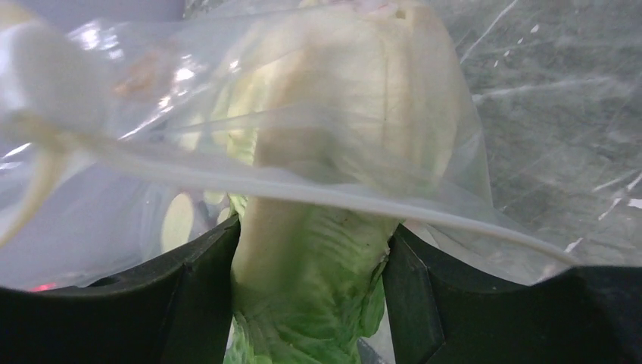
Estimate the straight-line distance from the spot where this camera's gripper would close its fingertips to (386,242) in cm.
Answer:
4.3

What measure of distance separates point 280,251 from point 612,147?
0.223 metres

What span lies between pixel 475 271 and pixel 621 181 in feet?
0.636

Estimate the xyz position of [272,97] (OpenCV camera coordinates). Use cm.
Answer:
(-1.8, -2.7, 10.7)

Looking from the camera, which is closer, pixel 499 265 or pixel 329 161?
pixel 329 161

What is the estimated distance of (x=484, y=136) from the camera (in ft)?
0.812

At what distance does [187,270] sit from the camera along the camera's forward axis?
8.4 centimetres

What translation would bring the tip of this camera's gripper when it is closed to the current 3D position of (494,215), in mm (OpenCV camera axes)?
(136, 9, 104)

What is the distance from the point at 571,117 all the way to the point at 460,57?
0.086 m

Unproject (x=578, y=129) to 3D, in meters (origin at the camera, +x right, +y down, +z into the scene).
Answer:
(0.165, -0.033, 0.213)

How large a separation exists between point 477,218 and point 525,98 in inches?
3.68

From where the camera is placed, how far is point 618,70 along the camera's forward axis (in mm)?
196

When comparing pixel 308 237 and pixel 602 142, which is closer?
pixel 308 237

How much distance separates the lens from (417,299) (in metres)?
0.085

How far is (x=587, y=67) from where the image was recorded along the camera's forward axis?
0.204 meters

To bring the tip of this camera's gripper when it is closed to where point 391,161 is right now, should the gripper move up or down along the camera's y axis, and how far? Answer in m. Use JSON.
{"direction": "up", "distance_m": 0.025}

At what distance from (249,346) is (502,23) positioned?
0.252 metres

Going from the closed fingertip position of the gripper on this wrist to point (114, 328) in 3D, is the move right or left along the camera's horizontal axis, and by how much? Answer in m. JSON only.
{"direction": "left", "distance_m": 0.030}

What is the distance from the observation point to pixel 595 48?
0.659 feet

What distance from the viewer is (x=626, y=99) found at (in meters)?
0.197

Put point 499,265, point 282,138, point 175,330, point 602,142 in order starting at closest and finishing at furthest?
point 175,330 → point 282,138 → point 602,142 → point 499,265

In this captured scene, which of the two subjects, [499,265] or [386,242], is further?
[499,265]

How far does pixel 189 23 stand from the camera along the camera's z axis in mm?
417

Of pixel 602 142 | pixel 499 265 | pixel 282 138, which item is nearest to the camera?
pixel 282 138

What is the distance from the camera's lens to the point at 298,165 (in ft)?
0.348

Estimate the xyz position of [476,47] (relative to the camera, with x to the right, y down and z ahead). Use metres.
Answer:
(0.110, -0.098, 0.240)
